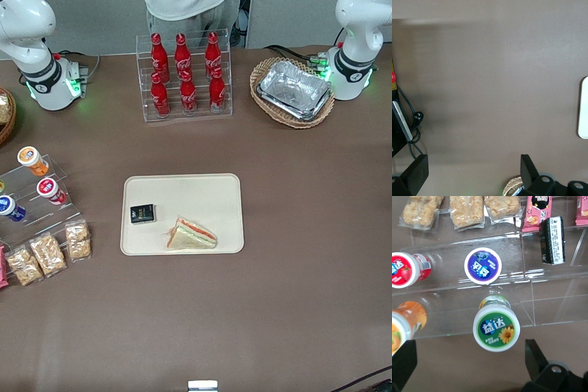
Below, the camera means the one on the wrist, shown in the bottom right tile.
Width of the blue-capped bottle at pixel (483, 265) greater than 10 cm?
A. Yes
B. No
B
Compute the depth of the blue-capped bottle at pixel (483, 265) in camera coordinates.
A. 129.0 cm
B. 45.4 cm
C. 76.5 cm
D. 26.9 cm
D
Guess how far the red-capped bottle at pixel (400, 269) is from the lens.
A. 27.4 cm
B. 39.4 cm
A
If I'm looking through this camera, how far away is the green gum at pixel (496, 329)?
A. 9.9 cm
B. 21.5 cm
B
